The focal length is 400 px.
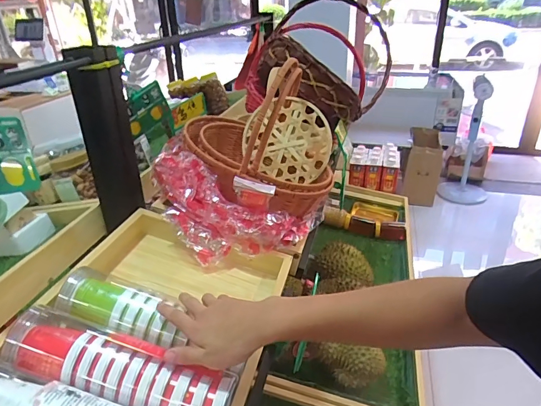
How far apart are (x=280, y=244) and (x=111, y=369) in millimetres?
370

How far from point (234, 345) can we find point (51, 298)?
0.291 metres

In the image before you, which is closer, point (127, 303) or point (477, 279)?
point (477, 279)

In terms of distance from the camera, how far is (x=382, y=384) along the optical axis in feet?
3.301

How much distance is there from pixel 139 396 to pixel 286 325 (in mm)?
192

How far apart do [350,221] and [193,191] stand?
985mm

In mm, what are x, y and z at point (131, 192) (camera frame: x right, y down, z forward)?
(-272, -21, 787)

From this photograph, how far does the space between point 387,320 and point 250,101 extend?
37.78 inches

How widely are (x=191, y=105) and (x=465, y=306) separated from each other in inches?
29.20

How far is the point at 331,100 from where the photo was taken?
113.9 centimetres

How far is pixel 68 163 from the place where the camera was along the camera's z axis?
904mm

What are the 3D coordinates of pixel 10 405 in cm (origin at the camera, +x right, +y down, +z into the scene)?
(-27.5, 21.5, 42.8)

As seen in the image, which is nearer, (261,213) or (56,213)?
(261,213)

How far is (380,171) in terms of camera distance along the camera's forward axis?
6.201 feet

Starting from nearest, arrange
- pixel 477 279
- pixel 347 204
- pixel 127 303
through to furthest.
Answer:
1. pixel 477 279
2. pixel 127 303
3. pixel 347 204

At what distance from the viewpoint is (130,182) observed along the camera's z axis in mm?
781

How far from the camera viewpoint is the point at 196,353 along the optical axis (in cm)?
47.6

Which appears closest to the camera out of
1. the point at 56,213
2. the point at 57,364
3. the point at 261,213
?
the point at 57,364

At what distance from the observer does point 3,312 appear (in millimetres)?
636

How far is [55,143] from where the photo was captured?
1.027m

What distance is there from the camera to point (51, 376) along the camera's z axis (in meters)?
0.481

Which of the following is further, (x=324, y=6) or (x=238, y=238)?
(x=324, y=6)

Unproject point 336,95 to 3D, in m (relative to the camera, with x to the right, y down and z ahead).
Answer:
(0.183, -0.299, 1.122)
